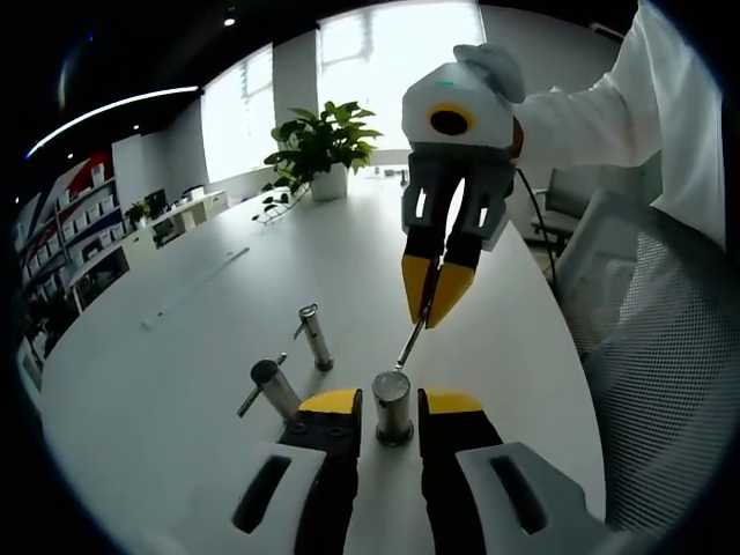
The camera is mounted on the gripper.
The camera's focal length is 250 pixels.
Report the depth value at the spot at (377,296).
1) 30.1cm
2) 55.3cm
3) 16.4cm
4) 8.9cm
1
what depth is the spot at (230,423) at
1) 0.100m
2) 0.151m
2
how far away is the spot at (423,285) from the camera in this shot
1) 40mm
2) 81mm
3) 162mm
3
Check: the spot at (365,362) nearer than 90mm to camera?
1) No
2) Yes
1
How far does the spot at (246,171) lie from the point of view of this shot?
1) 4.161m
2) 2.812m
2
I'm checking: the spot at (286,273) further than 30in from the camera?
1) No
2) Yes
1
